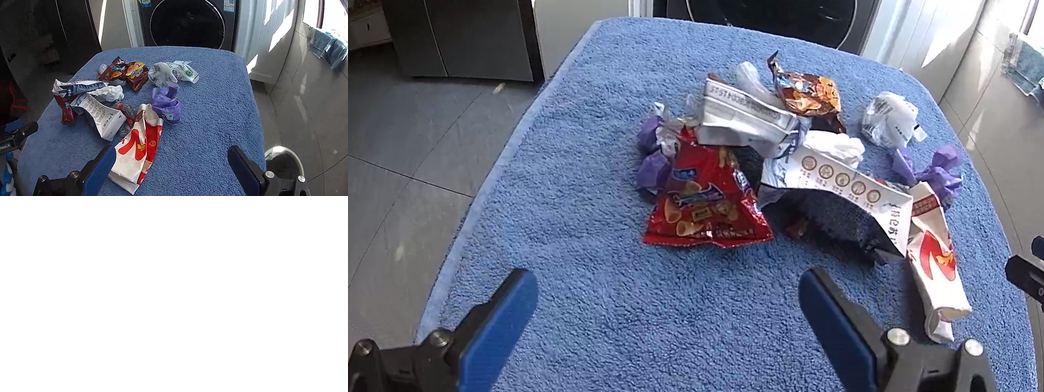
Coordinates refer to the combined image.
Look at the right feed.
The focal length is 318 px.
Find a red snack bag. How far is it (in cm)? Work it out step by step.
Location: (704, 206)
Edges: (665, 185), (766, 221)
Size in the image = sqrt((766 - 665)**2 + (221 - 185)**2) = 107 px
Real size ~ 6.9 cm
Depth = focal length * real size / size in the image = 318 * 6.9 / 107 = 20.5 cm
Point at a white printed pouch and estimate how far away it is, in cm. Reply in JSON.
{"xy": [843, 186], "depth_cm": 20.4}
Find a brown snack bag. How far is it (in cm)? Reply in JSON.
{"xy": [809, 92], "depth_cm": 29.0}
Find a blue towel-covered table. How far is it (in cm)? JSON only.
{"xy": [621, 372], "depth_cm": 15.6}
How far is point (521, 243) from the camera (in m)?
0.205
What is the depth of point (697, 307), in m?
0.185
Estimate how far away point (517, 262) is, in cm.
19.4
